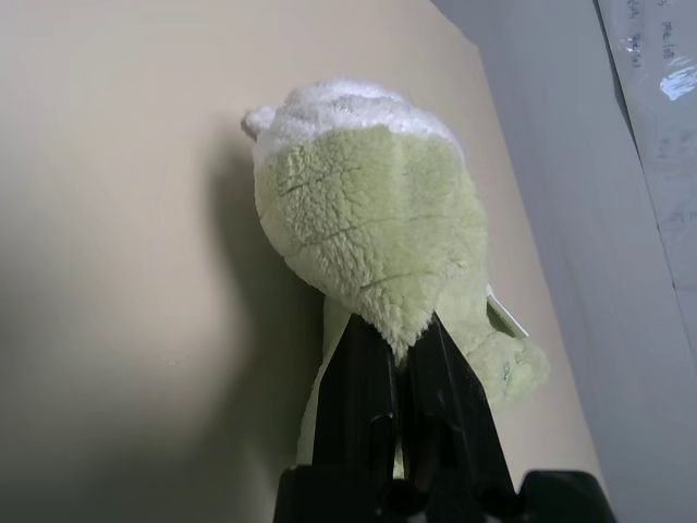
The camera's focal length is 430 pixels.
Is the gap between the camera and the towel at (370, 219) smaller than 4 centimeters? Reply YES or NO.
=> NO
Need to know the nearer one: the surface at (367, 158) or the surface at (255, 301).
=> The surface at (367, 158) is closer.
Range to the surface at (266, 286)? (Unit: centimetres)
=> Estimated at 13.9 centimeters.
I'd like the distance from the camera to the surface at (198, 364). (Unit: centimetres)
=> About 10.8 centimeters.
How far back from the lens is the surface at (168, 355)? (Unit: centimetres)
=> That's 10.1 centimeters.
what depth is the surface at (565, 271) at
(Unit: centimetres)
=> Looks like 84.8 centimeters.
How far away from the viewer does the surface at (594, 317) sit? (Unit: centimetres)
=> The camera is 84.2 centimeters from the surface at (594, 317).
